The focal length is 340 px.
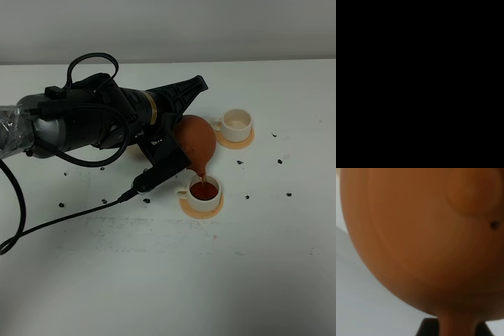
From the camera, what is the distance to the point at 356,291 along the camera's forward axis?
1.452ft

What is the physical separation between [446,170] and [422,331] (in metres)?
0.045

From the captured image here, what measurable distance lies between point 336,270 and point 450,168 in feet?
1.266

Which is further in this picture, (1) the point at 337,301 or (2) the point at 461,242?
(1) the point at 337,301

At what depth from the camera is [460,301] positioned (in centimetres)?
9.4

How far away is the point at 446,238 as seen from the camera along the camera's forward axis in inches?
3.45

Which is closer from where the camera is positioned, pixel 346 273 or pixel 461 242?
pixel 461 242

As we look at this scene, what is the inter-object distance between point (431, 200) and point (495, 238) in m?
0.019

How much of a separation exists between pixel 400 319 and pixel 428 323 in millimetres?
344

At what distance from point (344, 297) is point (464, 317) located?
1.194 feet

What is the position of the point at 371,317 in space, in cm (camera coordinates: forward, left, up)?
(43.7, 6.1, -8.2)

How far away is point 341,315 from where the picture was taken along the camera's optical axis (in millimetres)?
439

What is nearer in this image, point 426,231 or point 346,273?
point 426,231

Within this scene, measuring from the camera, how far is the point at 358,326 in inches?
17.18

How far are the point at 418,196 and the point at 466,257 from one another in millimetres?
20

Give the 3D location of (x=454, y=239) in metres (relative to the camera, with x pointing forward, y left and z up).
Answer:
(0.087, -0.009, 0.003)

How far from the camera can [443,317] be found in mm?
98

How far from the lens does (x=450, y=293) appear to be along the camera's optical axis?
0.307ft

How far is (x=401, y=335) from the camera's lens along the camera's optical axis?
1.423 ft

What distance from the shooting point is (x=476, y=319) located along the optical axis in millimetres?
97

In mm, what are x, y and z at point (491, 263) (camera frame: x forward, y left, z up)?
(88, -19, -3)
